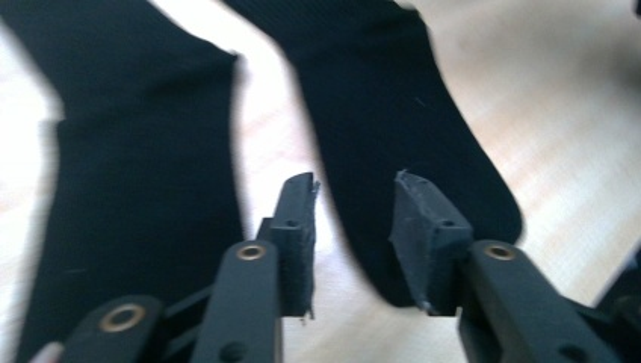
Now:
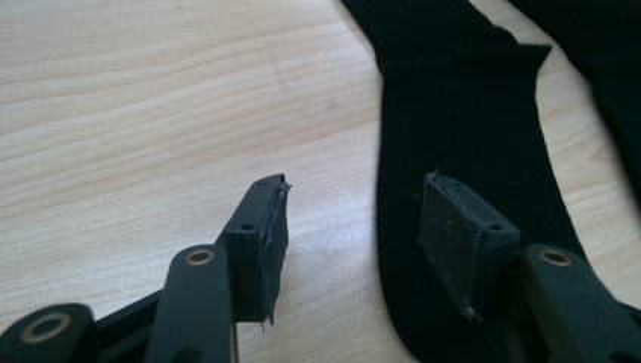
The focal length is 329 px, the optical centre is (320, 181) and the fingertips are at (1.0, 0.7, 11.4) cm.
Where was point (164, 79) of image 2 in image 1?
out of view
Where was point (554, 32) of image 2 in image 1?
[263, 26]
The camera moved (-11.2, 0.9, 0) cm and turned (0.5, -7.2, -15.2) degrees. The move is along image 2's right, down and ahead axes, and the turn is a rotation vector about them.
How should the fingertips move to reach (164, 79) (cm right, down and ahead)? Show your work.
In image 1: out of view, so can't triangulate
Depth ≈ 16.6 cm
Right of the camera = (x - centre x) × depth / focal length = (164 - 320) × 16.6 / 329 = -7.9 cm
Down from the camera = (y - centre y) × depth / focal length = (79 - 181) × 16.6 / 329 = -5.1 cm
From the fingertips = (right, down, depth) - fingertips = (-7.9, -5.1, 16.6) - (1.0, 0.7, 11.4) = (-8.9, -5.8, 5.2) cm
Between the fingers? no
